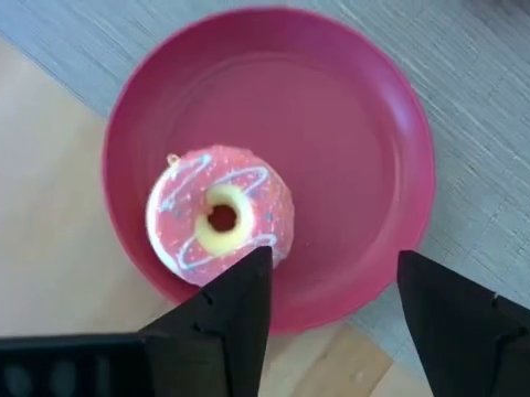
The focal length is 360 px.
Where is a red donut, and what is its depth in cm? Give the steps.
Position in the image: (220, 176)
Edge pixels: (148, 232), (289, 192)
Apparent size = √((289 - 148)² + (232 - 192)²) = 147 px
Physical size ≈ 7.6 cm
Distance from the camera = focal length · physical size / apparent size = 360 · 7.6 / 147 = 18.6 cm
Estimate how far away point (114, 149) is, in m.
0.216
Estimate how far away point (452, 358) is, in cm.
7.2
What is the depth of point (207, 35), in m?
0.230
